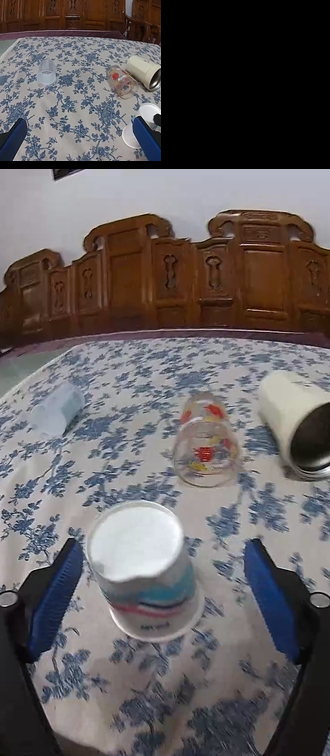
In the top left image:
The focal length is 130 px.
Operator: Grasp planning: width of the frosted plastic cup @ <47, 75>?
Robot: Approx. 5.8 cm
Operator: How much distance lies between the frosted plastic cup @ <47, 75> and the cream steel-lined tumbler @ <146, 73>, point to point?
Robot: Approx. 31.1 cm
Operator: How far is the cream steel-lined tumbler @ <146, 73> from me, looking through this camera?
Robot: Approx. 37.6 cm
